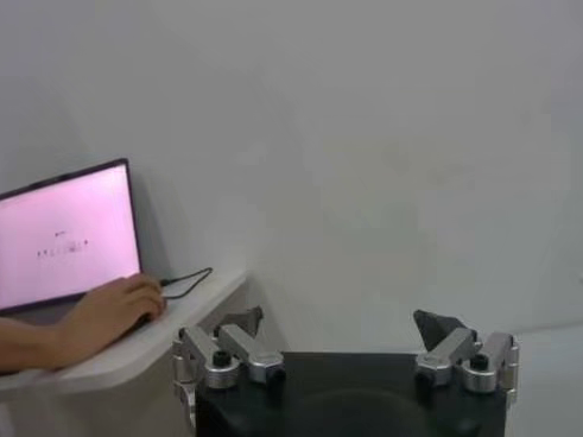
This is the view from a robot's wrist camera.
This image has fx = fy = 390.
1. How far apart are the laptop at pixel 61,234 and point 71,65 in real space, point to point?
Around 317 mm.
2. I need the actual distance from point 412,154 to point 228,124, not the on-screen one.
Around 320 mm.
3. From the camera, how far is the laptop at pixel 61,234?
Around 779 mm.
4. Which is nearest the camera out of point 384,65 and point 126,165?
Point 384,65.
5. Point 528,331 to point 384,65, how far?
Around 491 mm.
